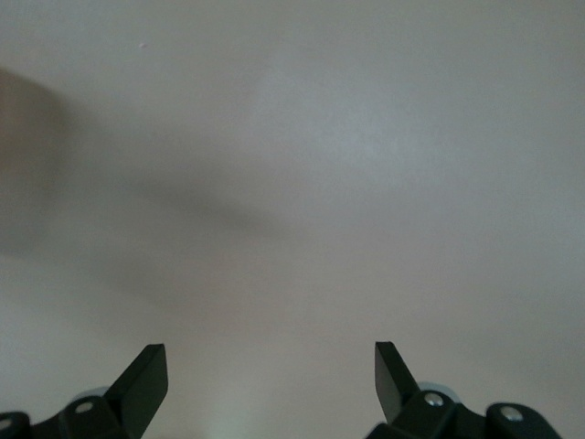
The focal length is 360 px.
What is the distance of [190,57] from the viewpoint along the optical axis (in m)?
0.447

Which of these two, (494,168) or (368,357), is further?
(368,357)

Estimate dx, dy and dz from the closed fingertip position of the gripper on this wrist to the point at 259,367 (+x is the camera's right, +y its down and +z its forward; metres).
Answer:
(-0.045, 0.169, 0.388)

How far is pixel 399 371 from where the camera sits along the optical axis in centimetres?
12.2

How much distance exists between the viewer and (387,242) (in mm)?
508

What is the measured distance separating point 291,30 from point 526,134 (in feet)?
1.127

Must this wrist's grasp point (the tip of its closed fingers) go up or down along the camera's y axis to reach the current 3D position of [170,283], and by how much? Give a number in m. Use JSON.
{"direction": "down", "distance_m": 0.033}

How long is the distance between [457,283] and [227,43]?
18.25 inches

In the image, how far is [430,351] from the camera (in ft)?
1.804

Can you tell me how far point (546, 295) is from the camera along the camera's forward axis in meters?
0.531

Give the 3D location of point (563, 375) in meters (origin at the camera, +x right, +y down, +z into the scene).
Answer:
(0.431, 0.248, 0.563)

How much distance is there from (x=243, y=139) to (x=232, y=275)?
0.195m

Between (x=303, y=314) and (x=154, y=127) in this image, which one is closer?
(x=154, y=127)

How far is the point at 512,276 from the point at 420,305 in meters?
0.142

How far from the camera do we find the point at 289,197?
49.1 centimetres

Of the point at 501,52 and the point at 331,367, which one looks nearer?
the point at 501,52

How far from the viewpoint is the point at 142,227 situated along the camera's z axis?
49.7cm

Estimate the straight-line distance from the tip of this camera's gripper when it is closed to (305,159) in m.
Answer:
0.347

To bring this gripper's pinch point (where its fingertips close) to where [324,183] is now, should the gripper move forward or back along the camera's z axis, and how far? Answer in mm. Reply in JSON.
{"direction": "forward", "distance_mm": 323}

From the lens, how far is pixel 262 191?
488 mm

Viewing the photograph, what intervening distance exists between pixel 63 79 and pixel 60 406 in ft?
1.640

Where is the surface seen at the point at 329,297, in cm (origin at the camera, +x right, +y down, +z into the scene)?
(5.2, 11.4, 52.7)

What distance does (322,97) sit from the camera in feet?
1.511

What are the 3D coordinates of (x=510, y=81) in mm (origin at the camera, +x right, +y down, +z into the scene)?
(282, -182, 459)

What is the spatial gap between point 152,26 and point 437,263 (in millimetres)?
499
